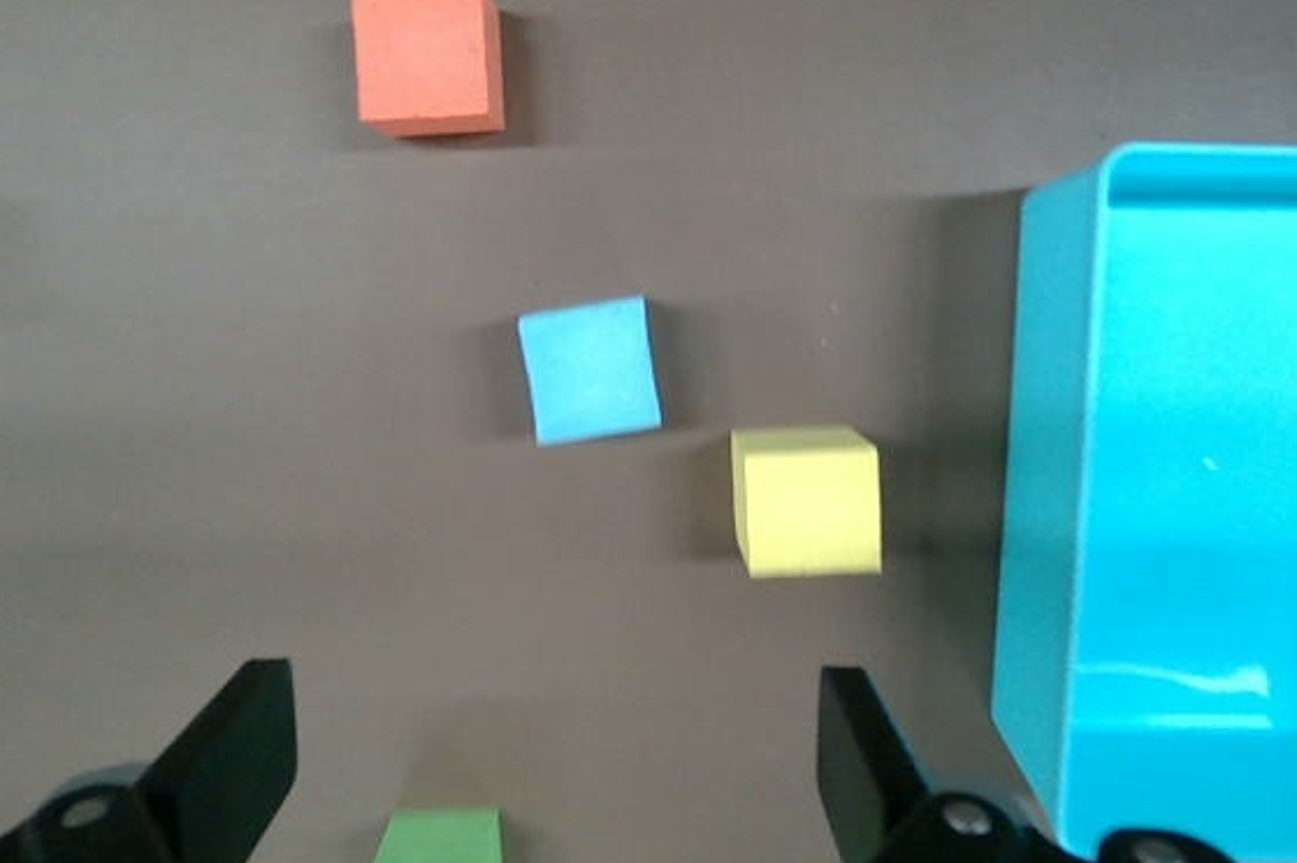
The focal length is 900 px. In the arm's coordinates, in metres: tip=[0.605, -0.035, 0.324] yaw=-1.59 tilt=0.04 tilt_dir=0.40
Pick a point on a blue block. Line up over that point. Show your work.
Blue block: at (588, 356)
Where the gripper would land: (603, 439)
Error right in the image ≈ -0.006 m
Error up in the image ≈ 0.040 m
Image right, in the arm's axes = (cos(yaw), sin(yaw)) = (cos(-1.59), sin(-1.59)) = (-0.019, -1.000)
Image up, in the arm's axes = (-sin(yaw), cos(yaw)) = (1.000, -0.019)
Move = error right × image right + error up × image up = -0.006 × (-0.019, -1.000) + 0.040 × (1.000, -0.019) = (0.040, 0.005) m
Goal = tip + move = (0.605, -0.035) + (0.040, 0.005) = (0.645, -0.030) m
Length of the move = √(0.040² + 0.005²) = 0.040 m
Lined up before the move (within 0.02 m)? 0.040 ≥ 0.02, so no
